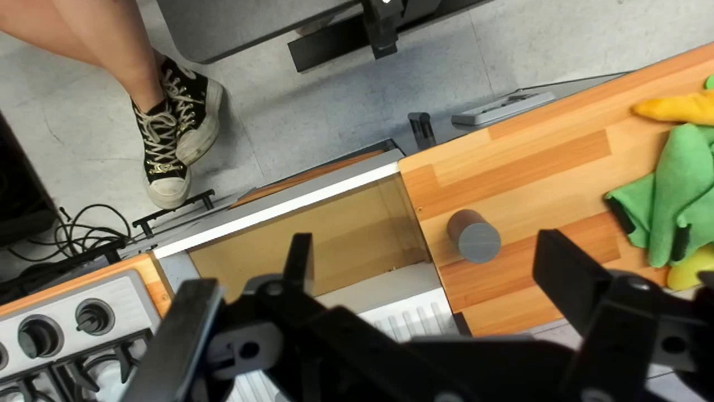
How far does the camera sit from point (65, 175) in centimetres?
109.4

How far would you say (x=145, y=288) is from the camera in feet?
1.700

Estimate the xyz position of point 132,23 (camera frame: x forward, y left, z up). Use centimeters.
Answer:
(72.5, 39.6, 31.4)

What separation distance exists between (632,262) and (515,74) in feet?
1.954

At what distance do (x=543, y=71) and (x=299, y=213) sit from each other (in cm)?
68.5

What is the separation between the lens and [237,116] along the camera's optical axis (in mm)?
1019

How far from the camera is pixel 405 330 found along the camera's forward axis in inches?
20.07

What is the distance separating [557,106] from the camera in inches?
16.85

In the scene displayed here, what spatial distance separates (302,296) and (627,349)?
76 mm

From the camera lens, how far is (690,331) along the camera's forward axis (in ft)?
0.363

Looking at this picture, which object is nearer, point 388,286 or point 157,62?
point 388,286

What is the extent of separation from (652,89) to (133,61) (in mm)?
807

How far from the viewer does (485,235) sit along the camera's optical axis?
1.347 ft

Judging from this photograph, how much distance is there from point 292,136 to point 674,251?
2.585 feet

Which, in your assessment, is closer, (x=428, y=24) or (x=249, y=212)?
(x=249, y=212)

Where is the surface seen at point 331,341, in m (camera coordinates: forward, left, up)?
(0.085, 0.005, -0.029)

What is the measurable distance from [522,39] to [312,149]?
54.3 cm

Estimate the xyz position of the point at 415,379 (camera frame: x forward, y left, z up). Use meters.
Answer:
(0.073, -0.010, -0.032)

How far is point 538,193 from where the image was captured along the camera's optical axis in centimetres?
44.8

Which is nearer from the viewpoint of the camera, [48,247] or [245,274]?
[245,274]

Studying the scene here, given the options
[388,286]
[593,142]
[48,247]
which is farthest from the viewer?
[48,247]

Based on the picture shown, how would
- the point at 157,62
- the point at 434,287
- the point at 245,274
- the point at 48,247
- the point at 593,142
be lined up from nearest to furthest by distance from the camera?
the point at 593,142 < the point at 434,287 < the point at 245,274 < the point at 157,62 < the point at 48,247

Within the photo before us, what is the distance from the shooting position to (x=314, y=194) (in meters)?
0.495
